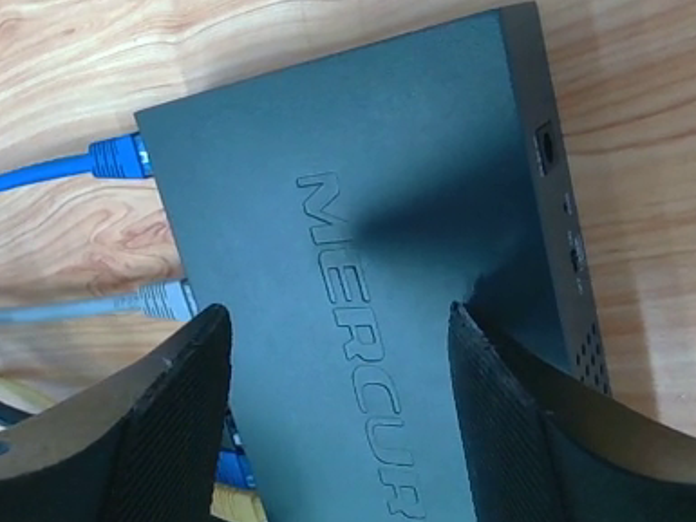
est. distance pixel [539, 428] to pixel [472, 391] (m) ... 0.044
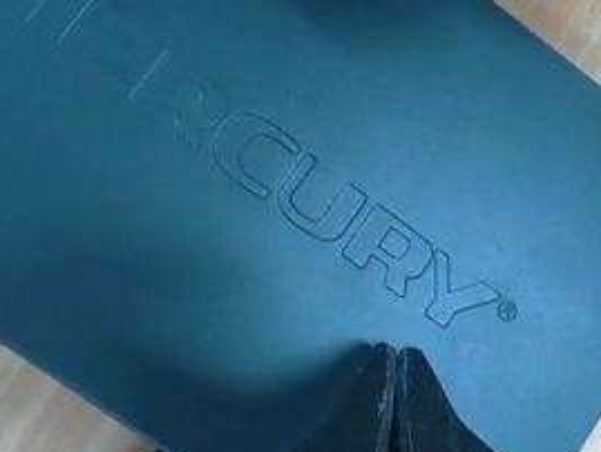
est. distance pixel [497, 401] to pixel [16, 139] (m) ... 0.093
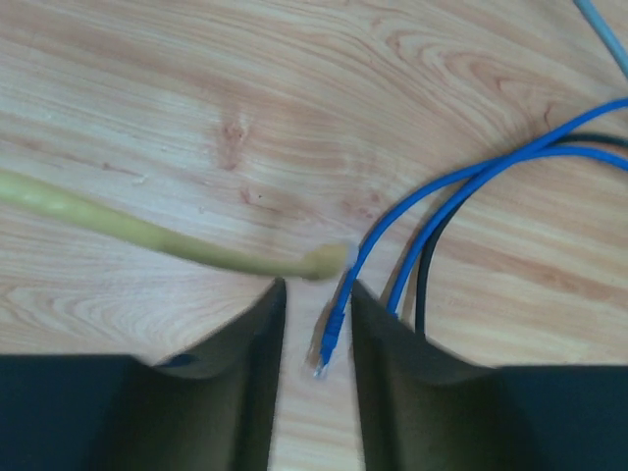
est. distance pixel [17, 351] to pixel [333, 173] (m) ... 0.204
